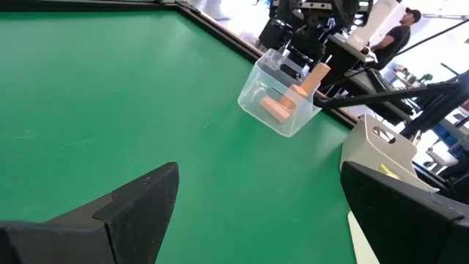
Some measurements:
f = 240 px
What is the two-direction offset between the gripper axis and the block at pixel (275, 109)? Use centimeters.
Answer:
5.7 cm to the right, then 4.6 cm down
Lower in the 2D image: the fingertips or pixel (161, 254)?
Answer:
Pixel (161, 254)
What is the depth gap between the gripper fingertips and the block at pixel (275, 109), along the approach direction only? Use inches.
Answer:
About 12.1 in
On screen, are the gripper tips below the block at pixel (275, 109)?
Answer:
Yes
